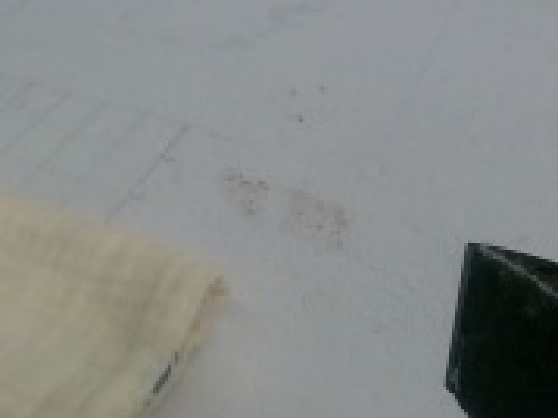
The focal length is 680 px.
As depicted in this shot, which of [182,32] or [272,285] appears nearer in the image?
[272,285]

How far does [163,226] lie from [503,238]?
0.110 meters

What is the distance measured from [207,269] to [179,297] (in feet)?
0.042

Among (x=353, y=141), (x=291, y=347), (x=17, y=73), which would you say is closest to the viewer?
(x=291, y=347)

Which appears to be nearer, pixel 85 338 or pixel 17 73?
pixel 85 338

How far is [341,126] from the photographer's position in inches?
10.98

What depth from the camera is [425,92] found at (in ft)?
0.987

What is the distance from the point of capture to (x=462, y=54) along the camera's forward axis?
0.326 metres

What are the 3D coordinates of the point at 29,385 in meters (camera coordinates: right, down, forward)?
(-0.061, 0.043, 0.156)

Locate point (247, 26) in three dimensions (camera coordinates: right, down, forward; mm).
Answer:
(-16, -88, 338)

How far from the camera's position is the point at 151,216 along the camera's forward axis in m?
0.232

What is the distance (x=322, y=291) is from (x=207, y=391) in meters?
0.051

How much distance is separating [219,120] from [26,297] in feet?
0.400

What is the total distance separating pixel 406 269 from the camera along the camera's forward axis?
0.731ft

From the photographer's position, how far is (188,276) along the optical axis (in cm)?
17.9

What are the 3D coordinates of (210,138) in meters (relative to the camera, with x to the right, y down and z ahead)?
(-0.027, -0.027, 0.268)

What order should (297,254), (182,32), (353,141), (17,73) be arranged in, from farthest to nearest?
(182,32) → (17,73) → (353,141) → (297,254)

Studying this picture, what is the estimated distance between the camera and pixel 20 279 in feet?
0.617

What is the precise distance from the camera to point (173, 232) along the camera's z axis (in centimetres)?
22.7

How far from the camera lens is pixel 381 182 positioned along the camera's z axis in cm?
25.5

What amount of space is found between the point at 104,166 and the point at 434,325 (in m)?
0.129

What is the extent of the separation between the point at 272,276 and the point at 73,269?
6.3 centimetres

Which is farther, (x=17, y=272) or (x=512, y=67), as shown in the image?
(x=512, y=67)
